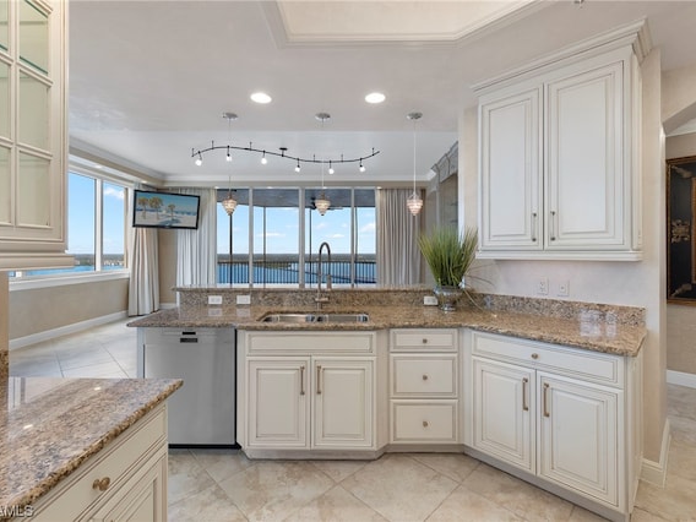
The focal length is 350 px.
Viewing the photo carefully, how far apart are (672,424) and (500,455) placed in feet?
5.80

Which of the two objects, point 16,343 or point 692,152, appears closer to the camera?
point 692,152

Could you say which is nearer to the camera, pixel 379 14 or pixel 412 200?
pixel 379 14

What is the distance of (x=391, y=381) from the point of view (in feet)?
7.64

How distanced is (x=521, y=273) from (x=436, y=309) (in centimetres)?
69

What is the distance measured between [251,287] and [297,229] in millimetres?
4530

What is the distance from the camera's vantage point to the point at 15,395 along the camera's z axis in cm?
112

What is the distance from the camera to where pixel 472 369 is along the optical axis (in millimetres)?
2245

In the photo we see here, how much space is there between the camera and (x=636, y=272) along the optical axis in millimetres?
2133

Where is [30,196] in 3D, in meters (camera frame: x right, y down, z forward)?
(-0.98, -0.20, 1.06)

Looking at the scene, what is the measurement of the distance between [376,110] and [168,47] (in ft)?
5.42

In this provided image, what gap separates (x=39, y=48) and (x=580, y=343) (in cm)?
255

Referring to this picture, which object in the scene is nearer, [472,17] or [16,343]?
[472,17]

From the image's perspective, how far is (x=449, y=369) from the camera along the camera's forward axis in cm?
231

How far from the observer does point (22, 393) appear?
3.72 ft

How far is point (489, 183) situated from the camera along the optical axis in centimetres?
247

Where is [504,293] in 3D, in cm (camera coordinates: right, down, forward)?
(122, 25, 271)

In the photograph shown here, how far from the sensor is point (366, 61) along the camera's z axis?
227 centimetres

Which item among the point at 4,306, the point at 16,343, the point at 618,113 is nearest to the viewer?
the point at 4,306

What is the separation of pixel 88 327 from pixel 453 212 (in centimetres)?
609

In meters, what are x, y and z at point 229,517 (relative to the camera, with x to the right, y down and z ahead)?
(-0.63, 1.35, 1.82)

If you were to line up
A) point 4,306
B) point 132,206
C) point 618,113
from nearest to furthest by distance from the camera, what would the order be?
point 4,306 → point 618,113 → point 132,206

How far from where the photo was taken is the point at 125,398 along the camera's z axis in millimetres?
1112
